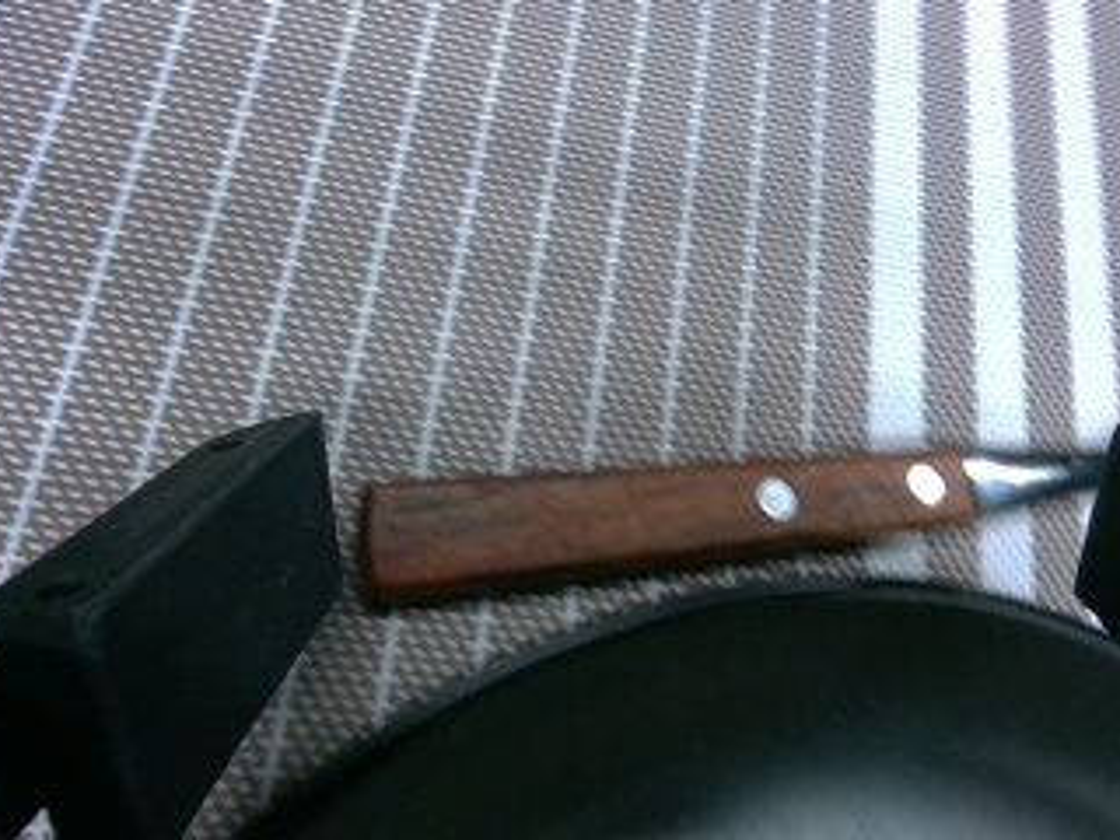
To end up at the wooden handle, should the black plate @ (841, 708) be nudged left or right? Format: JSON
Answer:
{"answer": "left"}
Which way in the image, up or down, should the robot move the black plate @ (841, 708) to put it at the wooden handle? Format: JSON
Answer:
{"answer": "up"}
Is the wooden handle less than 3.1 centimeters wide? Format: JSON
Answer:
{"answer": true}
